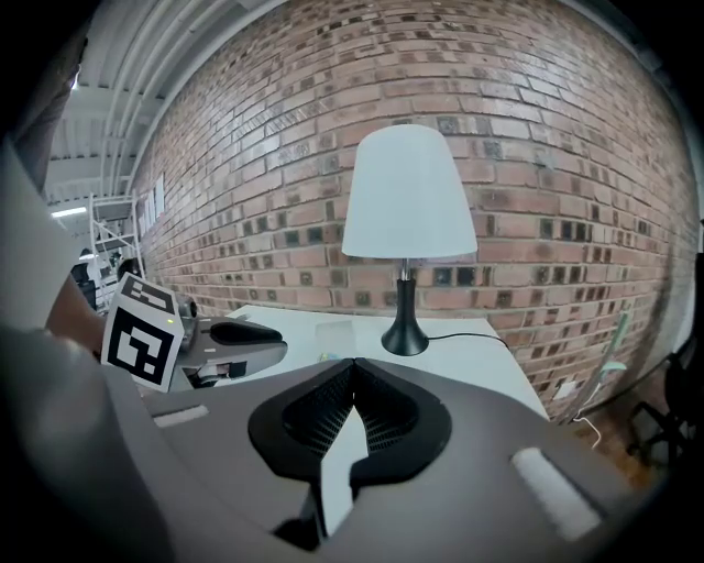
Q1. Which is farther from the spot the photo was taken from, point column 271, row 133 or the black stem seen at column 406, row 318?
A1. point column 271, row 133

Q2. Is point column 251, row 216 or point column 421, row 382 the nearer one?
A2. point column 421, row 382

Q3. Give the depth of point column 373, row 263 relative to the camera. [cm] Leave out the unit.
A3. 40.2

